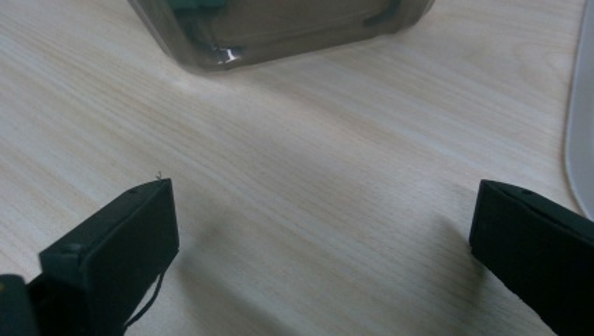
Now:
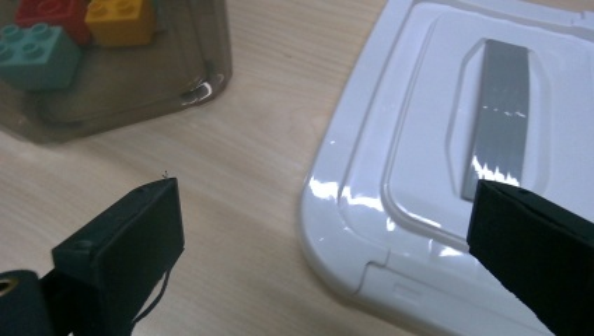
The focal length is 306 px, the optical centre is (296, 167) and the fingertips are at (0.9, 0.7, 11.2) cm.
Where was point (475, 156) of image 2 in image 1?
out of view
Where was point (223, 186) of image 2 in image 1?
[446, 136]
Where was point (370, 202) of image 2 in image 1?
out of view
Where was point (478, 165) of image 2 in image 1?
out of view
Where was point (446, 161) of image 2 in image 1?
out of view
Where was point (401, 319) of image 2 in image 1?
out of view
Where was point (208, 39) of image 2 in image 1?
out of view
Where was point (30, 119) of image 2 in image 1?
[179, 43]
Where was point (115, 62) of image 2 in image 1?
out of view
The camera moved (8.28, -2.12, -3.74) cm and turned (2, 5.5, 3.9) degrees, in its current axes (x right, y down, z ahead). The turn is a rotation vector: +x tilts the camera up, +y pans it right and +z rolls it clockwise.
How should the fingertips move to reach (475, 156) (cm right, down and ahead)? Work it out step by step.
In image 1: out of view, so can't triangulate
Estimated depth ≈ 15.6 cm
Right of the camera = (x − centre x) × depth / focal length = (475 − 296) × 15.6 / 306 = 9.1 cm
Down from the camera = (y − centre y) × depth / focal length = (156 − 167) × 15.6 / 306 = -0.6 cm
Offset = (right, down, depth) − fingertips = (9.1, -0.6, 15.6) − (0.9, 0.7, 11.2) = (8.2, -1.3, 4.4) cm
Would closing now pinch that exact spot? no
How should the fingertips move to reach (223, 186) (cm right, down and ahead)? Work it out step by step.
In image 1: (446, 136)
Lens distortion: small
Without the rotation = (446, 136) rotated by (-2, -5.5, -3.9) degrees = (409, 139)
Parallax in x = 409 − 223 = 186 px
Pixels from centre = 409 − 296 = 113 px
Depth = (focal length × move right − pixels from centre × move ahead) / parallax = (306 × 8.28 − 113 × (-3.74)) / 186 = (2533.68 − (-422.62)) / 186 = 2956.3 / 186 = 15.9 cm
Right of the camera = (x − centre x) × depth / focal length = (223 − 296) × 15.9 / 306 = -3.8 cm
Down from the camera = (y − centre y) × depth / focal length = (186 − 167) × 15.9 / 306 = 1.0 cm
Offset = (right, down, depth) − fingertips = (-3.8, 1.0, 15.9) − (0.9, 0.7, 11.2) = (-4.7, 0.3, 4.7) cm
Would closing now pinch that exact spot? no
